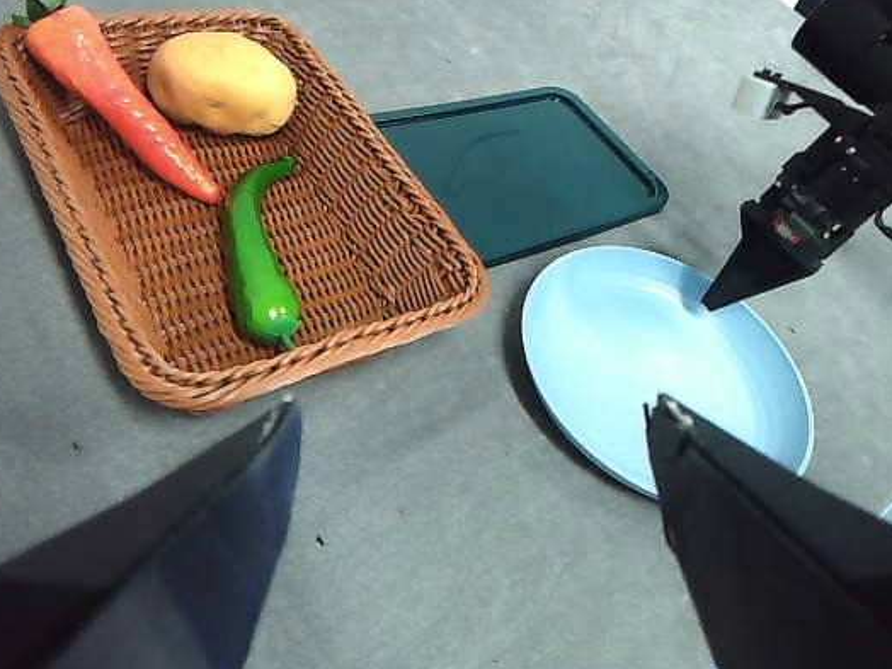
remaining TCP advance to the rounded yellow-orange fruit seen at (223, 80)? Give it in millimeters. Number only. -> 380
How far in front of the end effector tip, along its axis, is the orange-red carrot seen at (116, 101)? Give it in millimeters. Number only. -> 342
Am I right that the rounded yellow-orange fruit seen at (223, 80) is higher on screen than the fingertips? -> Yes.
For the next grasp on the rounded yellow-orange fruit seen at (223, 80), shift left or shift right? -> left
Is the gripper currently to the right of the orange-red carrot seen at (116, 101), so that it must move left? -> Yes.
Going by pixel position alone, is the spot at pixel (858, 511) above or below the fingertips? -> Below.
